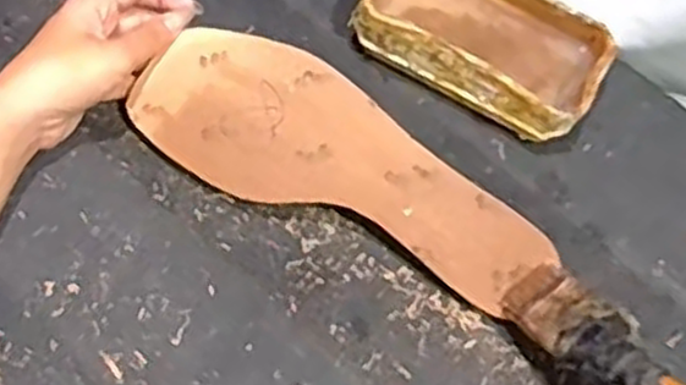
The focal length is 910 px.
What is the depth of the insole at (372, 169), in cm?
47.9
